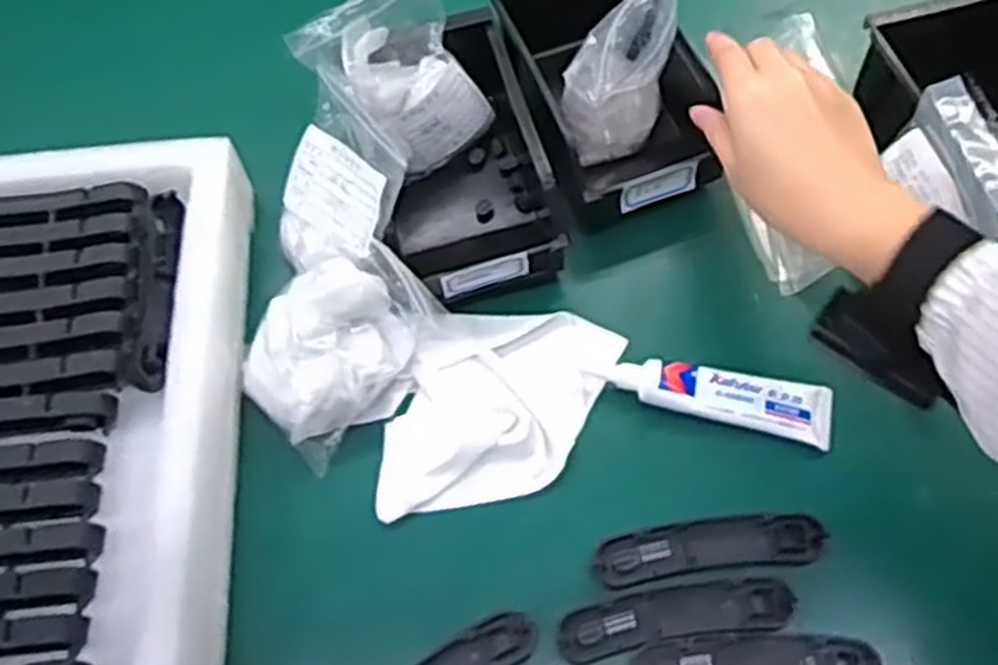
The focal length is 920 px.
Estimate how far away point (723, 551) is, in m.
0.482
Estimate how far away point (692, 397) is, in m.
0.523
